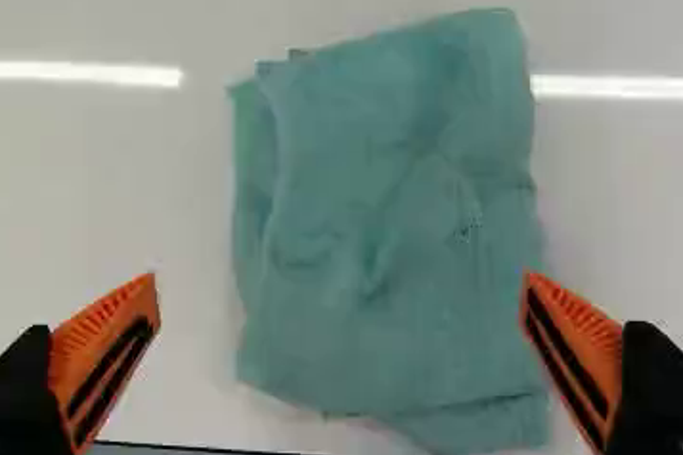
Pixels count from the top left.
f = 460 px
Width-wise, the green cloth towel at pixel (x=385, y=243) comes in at 7.1 inches.
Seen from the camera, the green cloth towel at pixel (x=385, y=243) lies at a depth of 10.2 inches.
